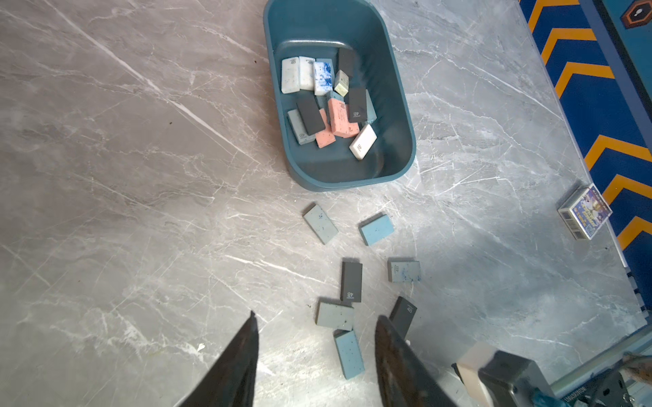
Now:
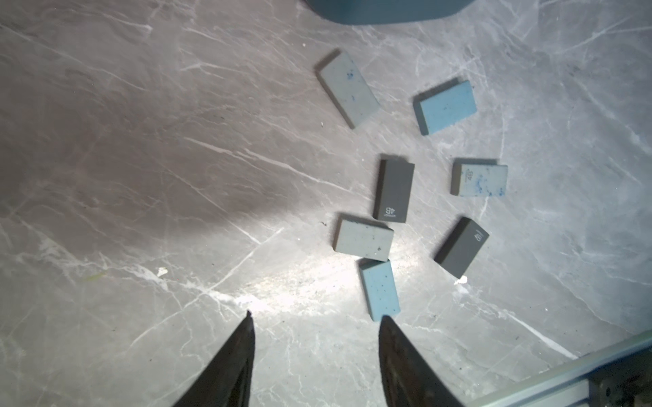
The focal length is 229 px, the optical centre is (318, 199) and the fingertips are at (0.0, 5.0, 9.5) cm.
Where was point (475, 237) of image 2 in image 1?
[408, 310]
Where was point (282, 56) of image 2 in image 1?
[283, 207]
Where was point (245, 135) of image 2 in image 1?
[261, 252]
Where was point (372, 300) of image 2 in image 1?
[343, 361]
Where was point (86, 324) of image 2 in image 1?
[141, 392]
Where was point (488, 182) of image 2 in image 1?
[409, 272]
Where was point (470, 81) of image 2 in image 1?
[389, 213]
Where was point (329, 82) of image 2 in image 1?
[309, 221]
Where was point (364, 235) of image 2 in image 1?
[335, 312]
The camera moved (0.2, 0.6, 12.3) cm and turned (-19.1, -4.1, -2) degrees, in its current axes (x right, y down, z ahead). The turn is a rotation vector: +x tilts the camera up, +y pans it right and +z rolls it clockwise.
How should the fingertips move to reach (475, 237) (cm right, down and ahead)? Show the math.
Same point in image 1: (408, 310)
Lens distortion: small
Without the rotation = (408, 310) rotated by (19.1, 4.1, 2) degrees = (415, 231)
Shift in x = 415 - 475 = -60 px
Pixels from centre = 415 - 318 = 97 px
Depth = (focal length * move right - pixels from centre * move ahead) / shift = (229 * 0.2 - 97 * 12.3) / (-60) = (45.8 - 1193.1) / (-60) = -1147.3 / (-60) = 19.1 cm
Right of the camera ≈ 13.2 cm
Down from the camera ≈ 2.9 cm
From the fingertips = (right, down, depth) - fingertips = (13.2, 2.9, 19.1) - (0.0, 5.0, 9.5) = (13.2, -2.1, 9.6) cm
Between the fingers? no
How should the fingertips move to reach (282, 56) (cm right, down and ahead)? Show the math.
Same point in image 1: (283, 207)
Lens distortion: small, but non-square pixels can throw off triangulation
Depth ≈ 16.1 cm
Right of the camera ≈ -2.6 cm
Down from the camera ≈ -9.5 cm
From the fingertips = (right, down, depth) - fingertips = (-2.6, -9.5, 16.1) - (0.0, 5.0, 9.5) = (-2.6, -14.5, 6.6) cm
Between the fingers? no
